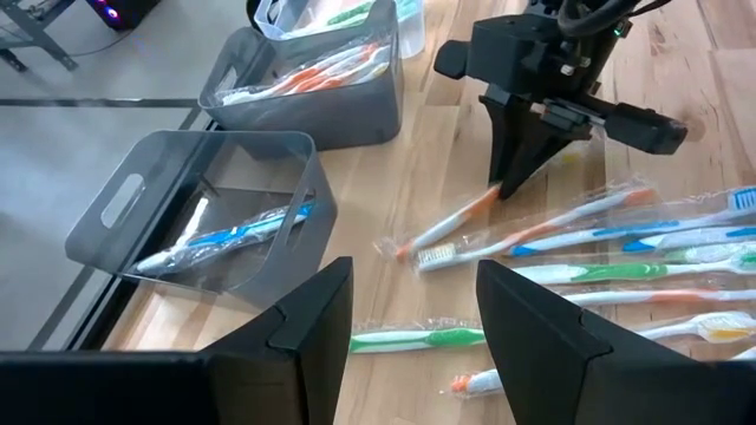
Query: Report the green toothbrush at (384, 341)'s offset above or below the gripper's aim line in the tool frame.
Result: Down: 12.5 cm
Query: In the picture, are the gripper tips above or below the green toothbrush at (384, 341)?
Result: Above
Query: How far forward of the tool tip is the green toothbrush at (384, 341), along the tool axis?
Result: About 13.3 cm
